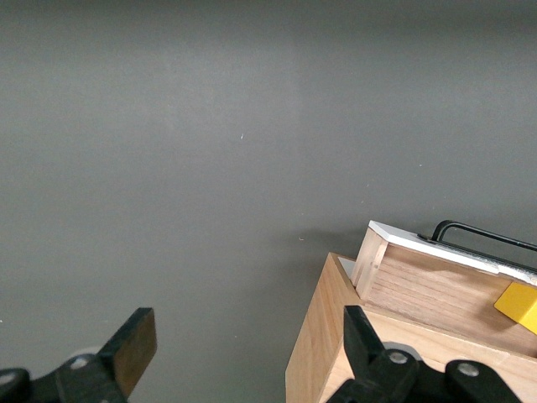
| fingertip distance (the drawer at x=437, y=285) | 15.0 inches |
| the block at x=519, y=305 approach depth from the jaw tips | 10.1 inches |
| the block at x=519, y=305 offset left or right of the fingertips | 13.3 inches right |
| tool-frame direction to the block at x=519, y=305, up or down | down |
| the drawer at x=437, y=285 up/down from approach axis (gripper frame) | 2.9 inches down |
